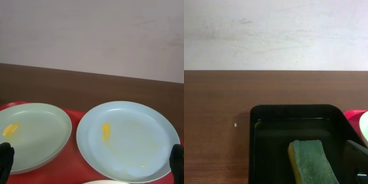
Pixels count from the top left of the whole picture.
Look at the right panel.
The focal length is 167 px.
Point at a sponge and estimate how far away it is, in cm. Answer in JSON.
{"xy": [313, 161], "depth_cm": 25.0}
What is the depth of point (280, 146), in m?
0.31
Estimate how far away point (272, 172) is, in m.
0.26
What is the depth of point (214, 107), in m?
0.42
